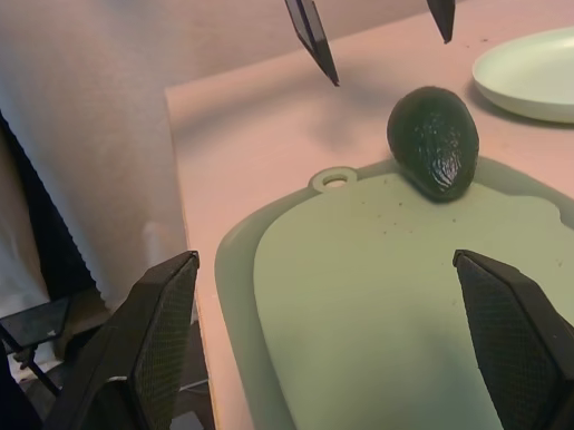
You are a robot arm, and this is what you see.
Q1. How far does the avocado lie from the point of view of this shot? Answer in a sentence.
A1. The distance between the lens and the avocado is 29.1cm.

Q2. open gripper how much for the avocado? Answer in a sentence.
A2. The real-world width of the avocado is close to 5.6cm.

